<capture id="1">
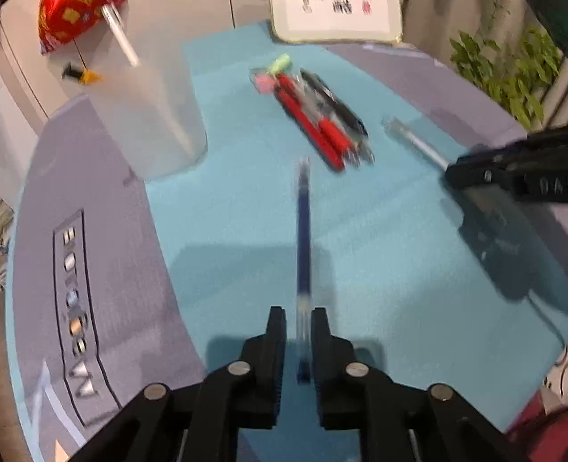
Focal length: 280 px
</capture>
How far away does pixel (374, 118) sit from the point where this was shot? 21.9 centimetres.
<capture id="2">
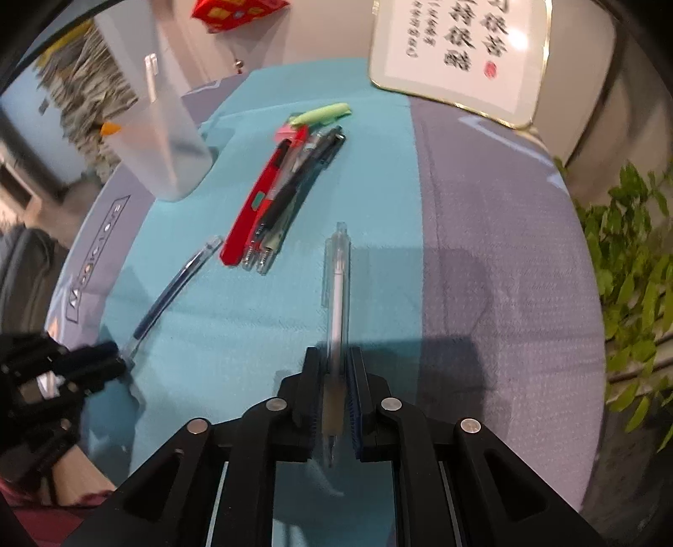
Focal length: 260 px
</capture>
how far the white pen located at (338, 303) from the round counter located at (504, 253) 11.2 centimetres.
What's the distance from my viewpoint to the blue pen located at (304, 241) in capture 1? 16.0 centimetres.
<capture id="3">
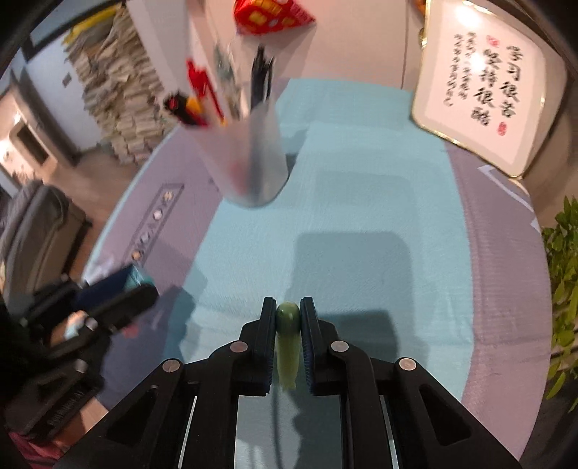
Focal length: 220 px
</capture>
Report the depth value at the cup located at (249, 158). 16.0 centimetres.
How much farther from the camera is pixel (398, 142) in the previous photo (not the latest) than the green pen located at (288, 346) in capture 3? 7.6 centimetres.
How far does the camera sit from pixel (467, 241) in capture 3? 16.0 centimetres.
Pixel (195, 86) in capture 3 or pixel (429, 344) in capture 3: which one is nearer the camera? Pixel (195, 86) in capture 3.
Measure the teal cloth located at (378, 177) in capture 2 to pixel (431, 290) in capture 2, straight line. 9.4 centimetres.
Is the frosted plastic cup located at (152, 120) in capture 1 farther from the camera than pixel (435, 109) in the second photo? No.
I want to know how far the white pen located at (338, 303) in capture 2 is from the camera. 13.4 centimetres.
